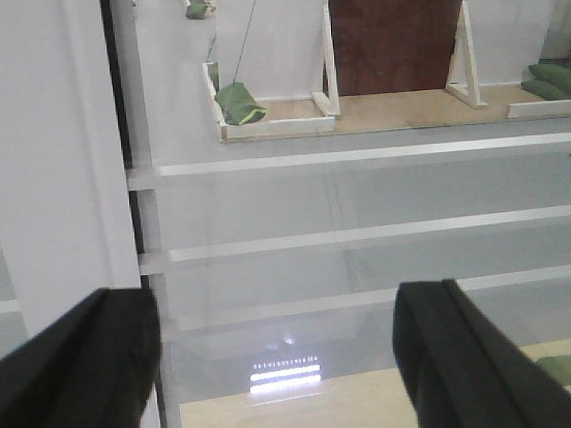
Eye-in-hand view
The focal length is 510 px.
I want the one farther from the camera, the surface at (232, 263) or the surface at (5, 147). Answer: The surface at (232, 263).
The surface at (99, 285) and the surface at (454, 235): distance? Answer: 26.7 cm.
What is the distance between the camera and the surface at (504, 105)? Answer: 37.9 cm.
